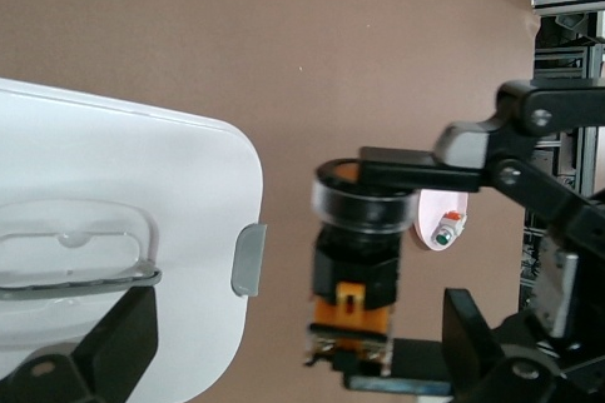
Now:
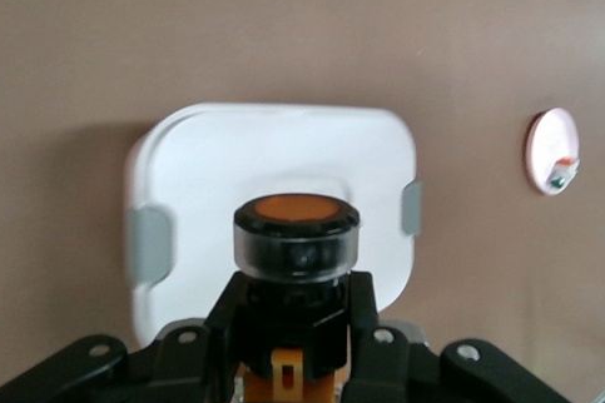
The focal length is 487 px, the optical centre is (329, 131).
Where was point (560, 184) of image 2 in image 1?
[446, 240]
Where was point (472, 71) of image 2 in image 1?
[362, 101]
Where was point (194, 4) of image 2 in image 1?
out of view
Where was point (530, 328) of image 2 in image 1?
out of view
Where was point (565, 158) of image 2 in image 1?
[453, 212]
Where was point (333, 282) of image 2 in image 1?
moved
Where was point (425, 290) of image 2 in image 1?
[275, 359]
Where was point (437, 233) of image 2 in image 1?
[299, 288]
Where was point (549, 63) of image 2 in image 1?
[446, 107]
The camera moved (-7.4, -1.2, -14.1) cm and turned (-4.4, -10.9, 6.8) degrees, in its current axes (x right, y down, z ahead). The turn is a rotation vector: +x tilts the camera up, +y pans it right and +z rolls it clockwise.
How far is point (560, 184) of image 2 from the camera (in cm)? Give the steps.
In image 1: (446, 240)
Lens distortion: small
Corrected for the turn = (446, 240) rotated by (4.4, 10.9, -6.8) degrees = (558, 186)
Parallax in x = 558 − 560 = -2 px, too small to triangulate
Estimated depth ≈ 105.9 cm
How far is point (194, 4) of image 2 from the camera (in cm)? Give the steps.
In image 1: out of view, so can't triangulate
Estimated depth ≈ 57.6 cm
